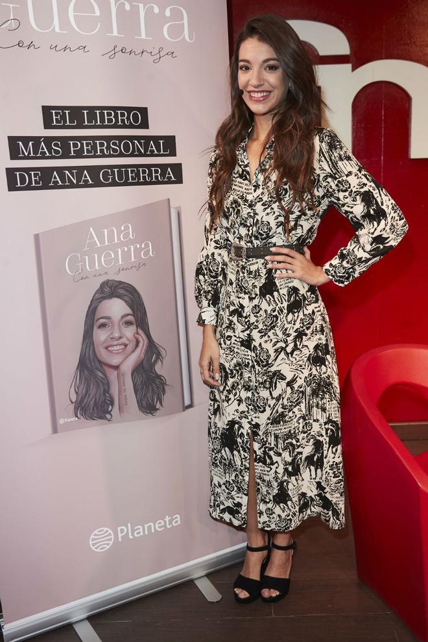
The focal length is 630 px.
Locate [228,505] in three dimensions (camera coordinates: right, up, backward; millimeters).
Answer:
(52, -656, -2238)

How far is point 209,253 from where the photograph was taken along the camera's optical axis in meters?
2.13

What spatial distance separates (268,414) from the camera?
207cm

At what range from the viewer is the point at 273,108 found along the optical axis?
1969 mm

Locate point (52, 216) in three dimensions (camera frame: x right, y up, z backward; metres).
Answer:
(-0.49, 0.32, -1.91)

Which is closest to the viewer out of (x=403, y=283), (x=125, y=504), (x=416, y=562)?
(x=416, y=562)

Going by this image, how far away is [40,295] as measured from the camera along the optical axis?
193 cm

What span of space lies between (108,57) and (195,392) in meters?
1.15

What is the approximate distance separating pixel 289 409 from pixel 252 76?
1.05 metres

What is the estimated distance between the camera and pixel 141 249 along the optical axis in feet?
6.78

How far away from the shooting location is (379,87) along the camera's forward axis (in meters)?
3.05

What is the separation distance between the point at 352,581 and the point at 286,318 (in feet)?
3.53

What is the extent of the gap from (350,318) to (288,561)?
4.76 ft

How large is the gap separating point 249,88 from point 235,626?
5.77 ft

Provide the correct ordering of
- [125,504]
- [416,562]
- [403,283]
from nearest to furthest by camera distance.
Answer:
[416,562]
[125,504]
[403,283]

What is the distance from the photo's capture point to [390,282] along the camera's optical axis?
3.33 metres

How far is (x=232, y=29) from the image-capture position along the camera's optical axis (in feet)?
9.52

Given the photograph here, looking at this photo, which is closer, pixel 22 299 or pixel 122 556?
pixel 22 299

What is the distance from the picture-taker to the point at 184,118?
2.08 m

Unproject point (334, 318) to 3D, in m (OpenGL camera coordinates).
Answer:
(0.64, 0.02, -3.34)

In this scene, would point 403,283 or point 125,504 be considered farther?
point 403,283

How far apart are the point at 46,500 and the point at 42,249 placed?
82 cm

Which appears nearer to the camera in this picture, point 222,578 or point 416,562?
point 416,562
